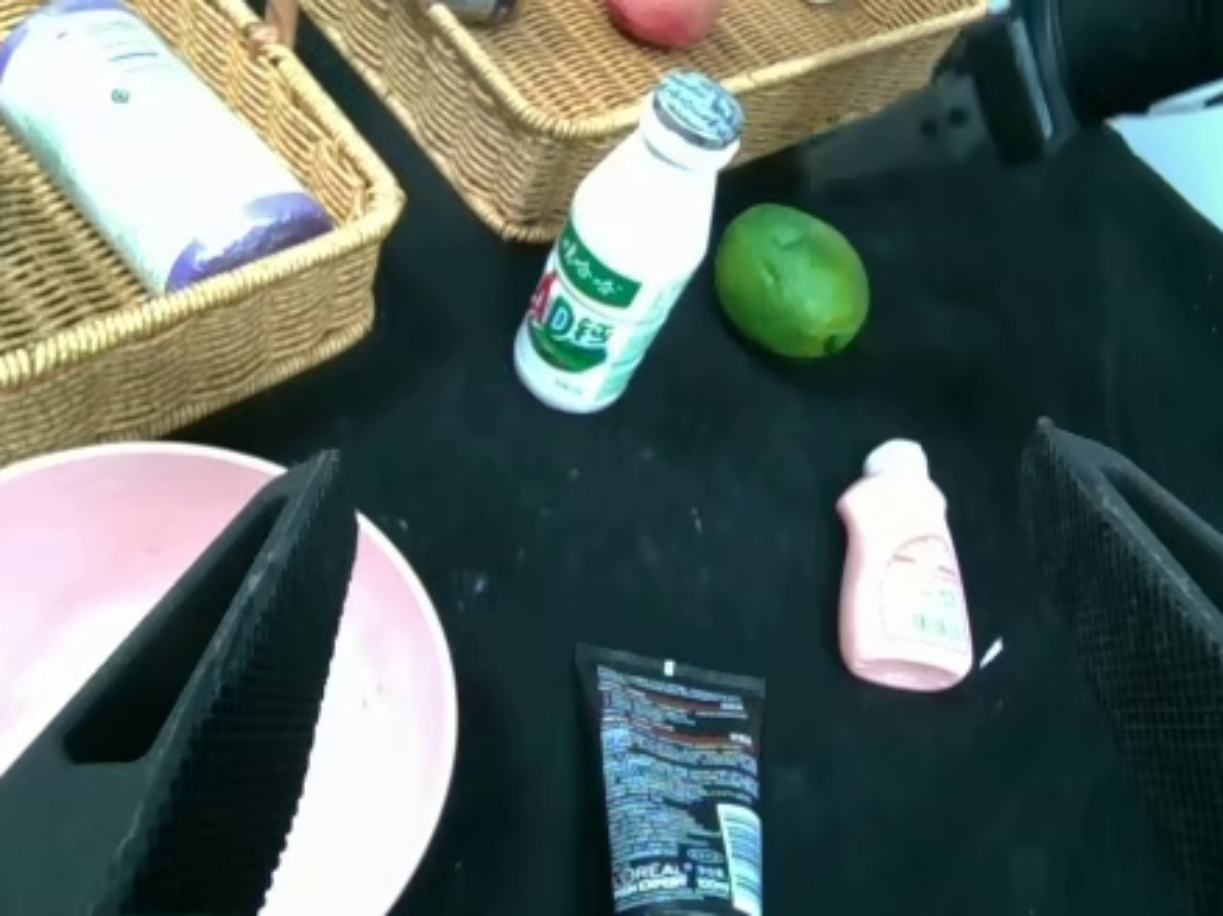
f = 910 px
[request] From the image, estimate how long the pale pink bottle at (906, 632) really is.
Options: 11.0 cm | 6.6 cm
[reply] 11.0 cm
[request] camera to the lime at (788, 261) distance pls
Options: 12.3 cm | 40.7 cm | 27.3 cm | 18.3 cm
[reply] 40.7 cm
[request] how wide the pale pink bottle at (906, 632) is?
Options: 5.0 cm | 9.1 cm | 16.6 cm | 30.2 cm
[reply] 5.0 cm
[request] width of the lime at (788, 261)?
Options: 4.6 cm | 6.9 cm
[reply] 6.9 cm
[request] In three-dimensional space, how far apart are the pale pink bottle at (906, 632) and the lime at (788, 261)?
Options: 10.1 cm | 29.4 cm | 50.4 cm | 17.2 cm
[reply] 17.2 cm
